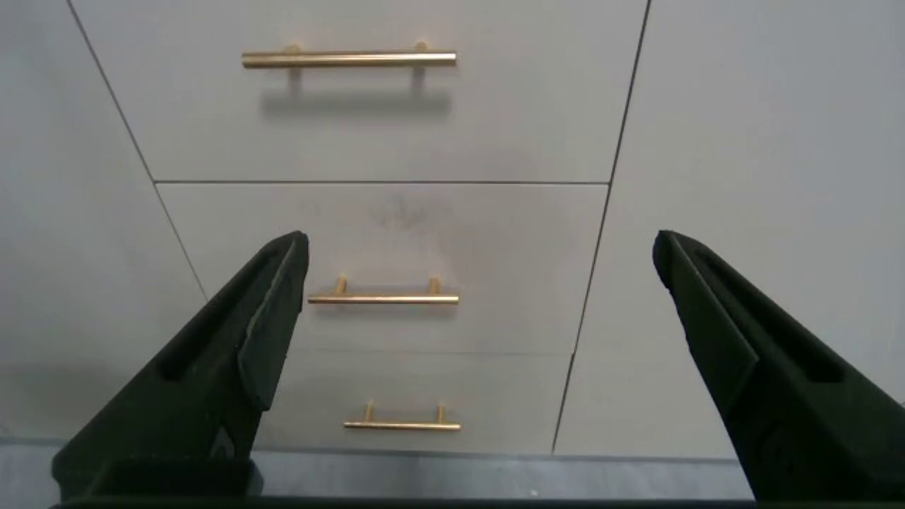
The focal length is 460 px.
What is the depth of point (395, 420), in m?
0.660
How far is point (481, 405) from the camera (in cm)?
63.2
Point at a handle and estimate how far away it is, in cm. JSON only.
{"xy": [357, 424], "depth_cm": 64.2}
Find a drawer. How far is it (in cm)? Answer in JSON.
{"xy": [511, 118], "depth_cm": 35.4}
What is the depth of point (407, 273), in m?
0.467
